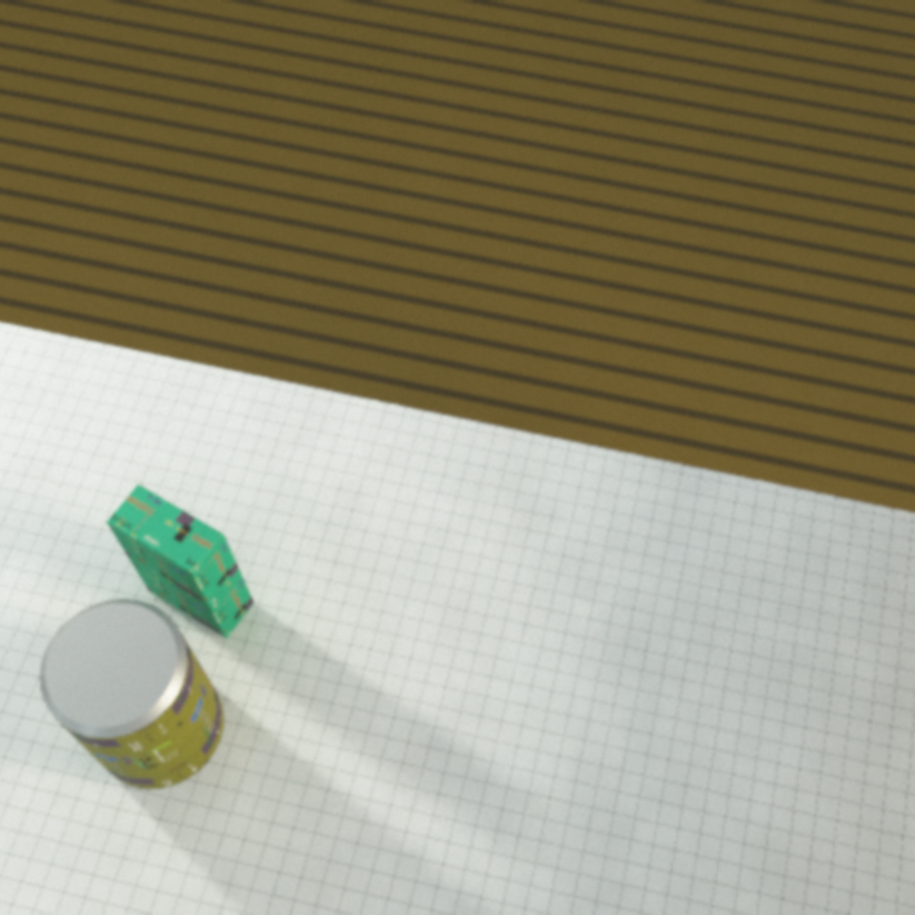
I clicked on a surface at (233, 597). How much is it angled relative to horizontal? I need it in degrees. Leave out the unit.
90
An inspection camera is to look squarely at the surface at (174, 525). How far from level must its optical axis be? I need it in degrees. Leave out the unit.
90
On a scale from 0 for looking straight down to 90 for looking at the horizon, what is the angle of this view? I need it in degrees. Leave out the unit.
28
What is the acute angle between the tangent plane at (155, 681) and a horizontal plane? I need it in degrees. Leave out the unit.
0
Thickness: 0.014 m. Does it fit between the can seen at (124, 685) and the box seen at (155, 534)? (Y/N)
Y.
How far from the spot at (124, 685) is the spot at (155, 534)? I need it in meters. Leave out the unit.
0.089
